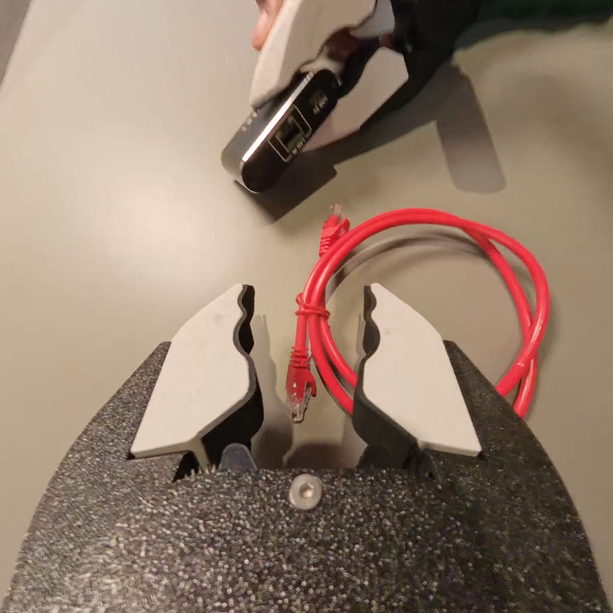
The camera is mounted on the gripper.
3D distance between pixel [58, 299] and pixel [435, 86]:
32.3 centimetres.
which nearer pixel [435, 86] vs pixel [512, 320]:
Pixel [512, 320].
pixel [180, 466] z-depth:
5.7 centimetres.
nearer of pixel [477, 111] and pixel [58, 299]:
Pixel [58, 299].
